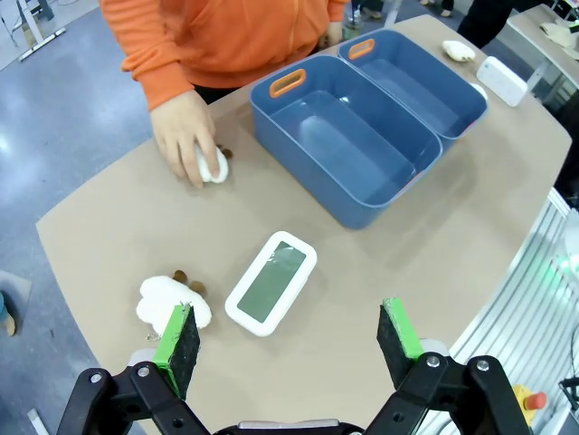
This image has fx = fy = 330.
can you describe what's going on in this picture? a person in an orange top stands at a tan table, with one hand on a small white object. two blue bins sit on the table, along with a white device with a greenish-grey screen and a fluffy white item with brown bits. black gripper jaws with green tips reach in from the bottom edge.
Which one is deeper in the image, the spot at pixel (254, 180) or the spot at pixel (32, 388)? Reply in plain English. The spot at pixel (32, 388) is further.
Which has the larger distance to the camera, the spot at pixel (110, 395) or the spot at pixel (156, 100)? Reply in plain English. That's the spot at pixel (156, 100).
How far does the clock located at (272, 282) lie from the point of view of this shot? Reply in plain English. Looks like 42 centimeters.
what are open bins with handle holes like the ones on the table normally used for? they're used for storing and carrying things.
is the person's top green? no, it's orange
